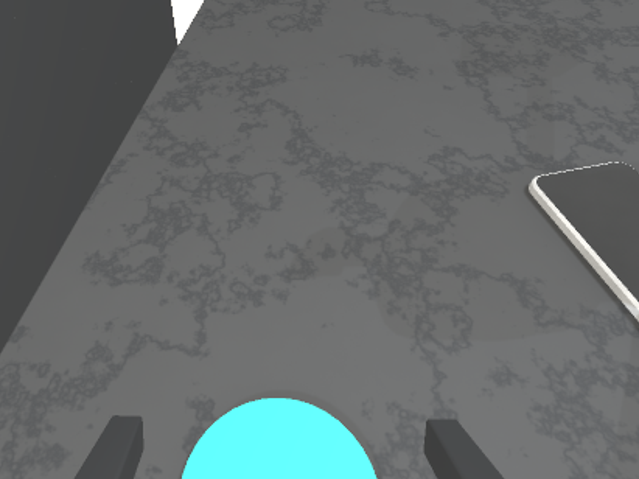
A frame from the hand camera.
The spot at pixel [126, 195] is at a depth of 30.6cm.
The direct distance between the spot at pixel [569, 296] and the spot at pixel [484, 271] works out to 4.6cm.
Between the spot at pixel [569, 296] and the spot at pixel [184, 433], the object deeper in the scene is the spot at pixel [569, 296].
